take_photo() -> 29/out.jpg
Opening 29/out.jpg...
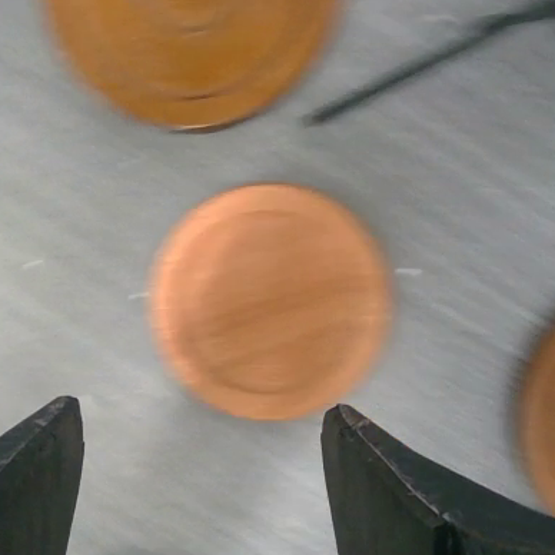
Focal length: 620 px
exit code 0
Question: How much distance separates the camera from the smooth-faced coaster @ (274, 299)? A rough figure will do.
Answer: About 0.23 meters from the camera.

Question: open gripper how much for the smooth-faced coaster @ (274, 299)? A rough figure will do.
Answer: I'd say 0.09 meters.

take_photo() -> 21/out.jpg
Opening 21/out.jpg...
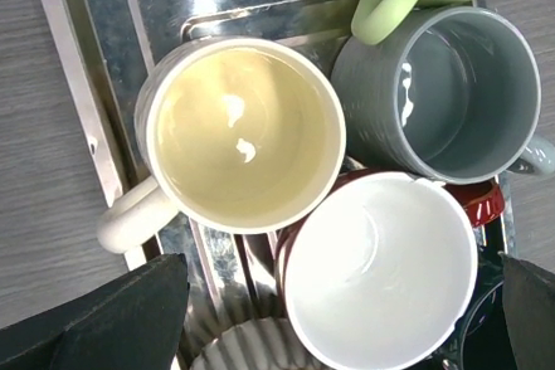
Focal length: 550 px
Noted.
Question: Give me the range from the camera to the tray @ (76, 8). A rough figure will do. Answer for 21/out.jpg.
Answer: Approximately 0.29 meters.

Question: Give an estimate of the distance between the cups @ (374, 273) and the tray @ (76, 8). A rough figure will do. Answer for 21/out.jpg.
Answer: Roughly 0.23 meters in a straight line.

